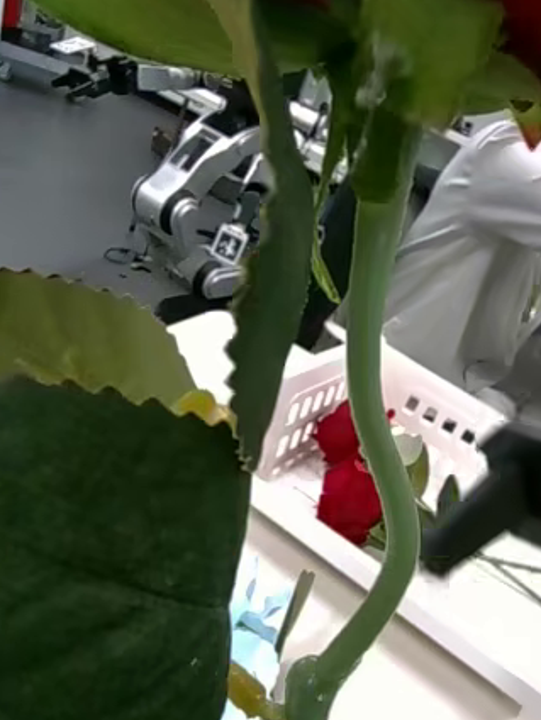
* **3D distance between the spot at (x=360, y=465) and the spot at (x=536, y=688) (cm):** 24
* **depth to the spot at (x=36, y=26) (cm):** 620
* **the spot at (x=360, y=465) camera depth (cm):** 61
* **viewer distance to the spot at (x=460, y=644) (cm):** 50
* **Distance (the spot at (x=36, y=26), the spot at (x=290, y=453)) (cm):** 660
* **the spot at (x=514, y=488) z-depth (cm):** 29
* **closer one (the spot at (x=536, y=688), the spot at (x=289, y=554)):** spot at (x=536, y=688)
